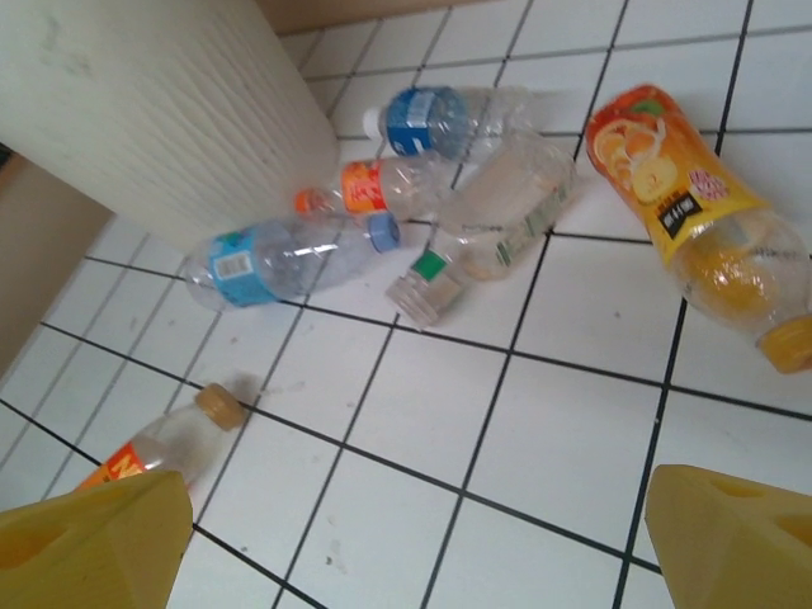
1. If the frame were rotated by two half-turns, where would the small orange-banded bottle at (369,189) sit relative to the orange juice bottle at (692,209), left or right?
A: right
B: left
B
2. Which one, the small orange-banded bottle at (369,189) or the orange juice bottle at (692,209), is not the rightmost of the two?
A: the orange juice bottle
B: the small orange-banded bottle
B
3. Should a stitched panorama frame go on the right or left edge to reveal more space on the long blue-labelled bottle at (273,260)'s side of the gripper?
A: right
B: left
B
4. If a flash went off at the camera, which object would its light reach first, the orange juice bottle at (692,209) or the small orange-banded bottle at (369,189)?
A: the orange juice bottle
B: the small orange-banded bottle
A
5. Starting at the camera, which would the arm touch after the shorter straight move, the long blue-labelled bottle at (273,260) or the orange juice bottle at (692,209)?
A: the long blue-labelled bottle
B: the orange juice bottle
B
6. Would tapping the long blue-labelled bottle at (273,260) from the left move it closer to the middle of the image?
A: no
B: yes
B
